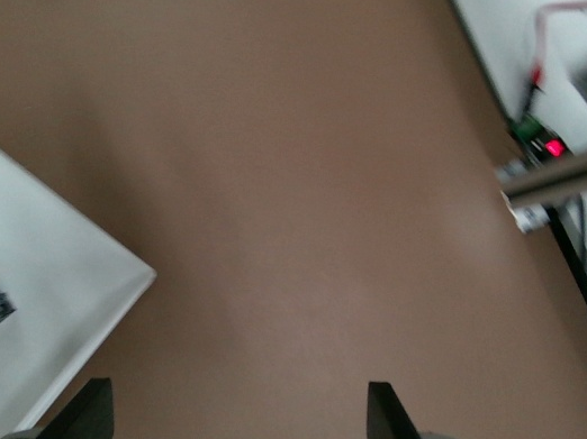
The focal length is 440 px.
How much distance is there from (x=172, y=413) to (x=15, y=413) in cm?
14.2

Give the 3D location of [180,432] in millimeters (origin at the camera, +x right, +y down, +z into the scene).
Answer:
(-114, 215, 424)

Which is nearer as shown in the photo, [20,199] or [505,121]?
[20,199]

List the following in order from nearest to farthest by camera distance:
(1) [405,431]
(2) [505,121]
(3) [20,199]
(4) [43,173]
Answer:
(1) [405,431] → (3) [20,199] → (4) [43,173] → (2) [505,121]

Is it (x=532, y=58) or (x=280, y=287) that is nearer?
(x=280, y=287)

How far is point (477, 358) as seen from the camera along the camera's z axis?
481mm

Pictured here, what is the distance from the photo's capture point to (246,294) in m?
0.453

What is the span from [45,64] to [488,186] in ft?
1.655

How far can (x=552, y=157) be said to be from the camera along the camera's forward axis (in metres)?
0.486

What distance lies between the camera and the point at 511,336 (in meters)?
0.491

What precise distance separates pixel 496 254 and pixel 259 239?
270mm

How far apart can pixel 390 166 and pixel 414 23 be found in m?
0.180

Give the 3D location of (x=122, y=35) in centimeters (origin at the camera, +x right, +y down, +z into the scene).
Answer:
(-18.6, -19.9, 46.6)

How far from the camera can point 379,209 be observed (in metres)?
0.488

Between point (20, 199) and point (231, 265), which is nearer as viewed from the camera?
point (20, 199)

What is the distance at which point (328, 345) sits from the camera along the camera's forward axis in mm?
459

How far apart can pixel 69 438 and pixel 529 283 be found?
511mm

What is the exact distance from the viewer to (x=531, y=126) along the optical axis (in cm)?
49.9

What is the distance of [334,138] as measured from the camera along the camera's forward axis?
19.35 inches

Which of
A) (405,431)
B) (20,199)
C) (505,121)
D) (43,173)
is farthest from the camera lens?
(505,121)

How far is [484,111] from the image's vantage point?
52.5cm

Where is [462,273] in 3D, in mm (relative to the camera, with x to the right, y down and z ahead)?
(189, 61, 493)

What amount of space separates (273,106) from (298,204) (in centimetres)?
11.4
